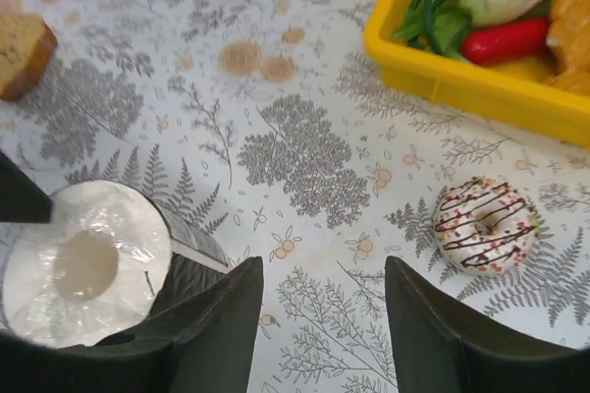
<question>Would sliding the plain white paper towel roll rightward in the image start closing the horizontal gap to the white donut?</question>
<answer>Yes.</answer>
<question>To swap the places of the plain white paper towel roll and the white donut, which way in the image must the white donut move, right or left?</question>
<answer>Left.</answer>
